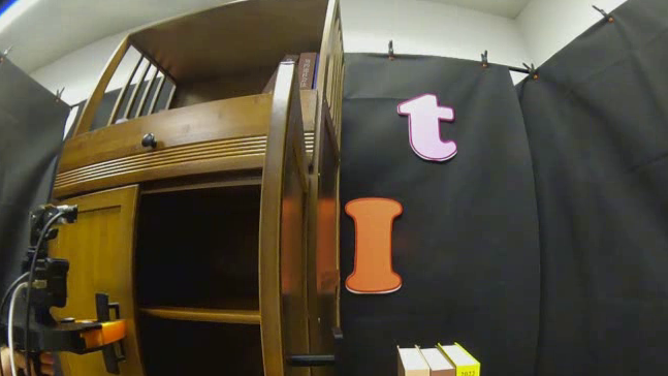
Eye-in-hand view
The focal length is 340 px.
Is the spot at (441,218) more in the foreground than the spot at (612,220)?
No.
Estimate how far from the lens the spot at (425,277) is.
Approx. 37.4 inches.
What is the depth value of the spot at (544,296)?
Approx. 34.2 inches.
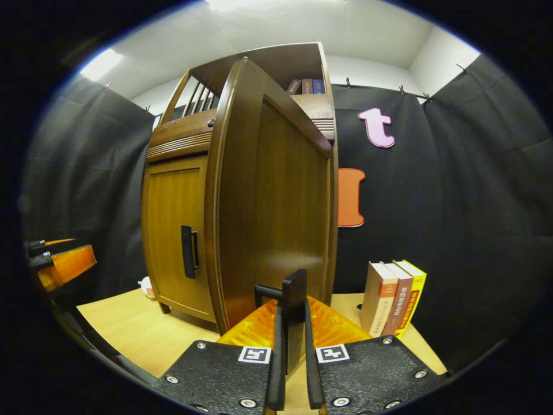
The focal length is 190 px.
Is the spot at (310,324) more in the foreground than the spot at (344,94)?
Yes.
Estimate how far from the lens the spot at (278,153) is.
Approx. 7.6 inches.
What is the depth value of the spot at (189,324)?
Approx. 19.8 inches.
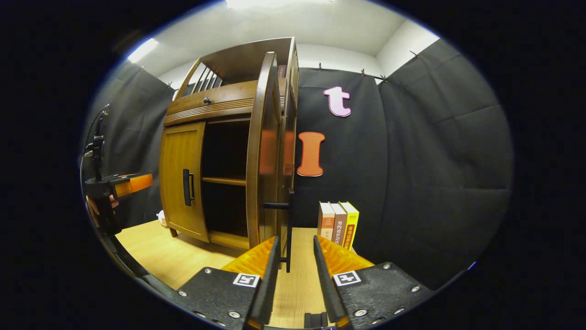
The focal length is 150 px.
Is the spot at (184,206) more in the foreground than the spot at (259,223)?
No.
Estimate how far from the lens the spot at (176,183) is.
Approx. 18.4 inches.
What is the depth value of the spot at (333,202)?
Approx. 37.5 inches.
